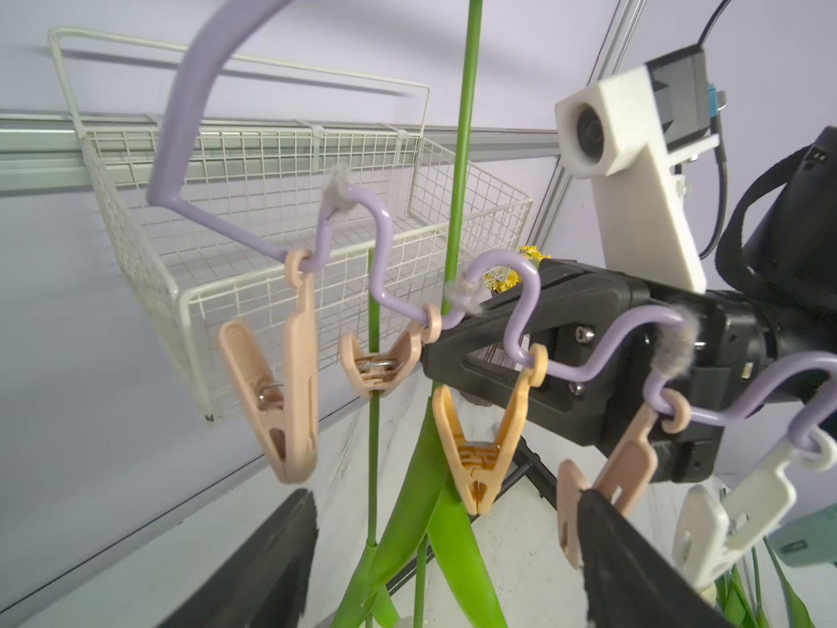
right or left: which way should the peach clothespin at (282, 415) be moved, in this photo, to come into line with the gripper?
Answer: right
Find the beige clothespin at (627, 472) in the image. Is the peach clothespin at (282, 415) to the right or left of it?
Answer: left
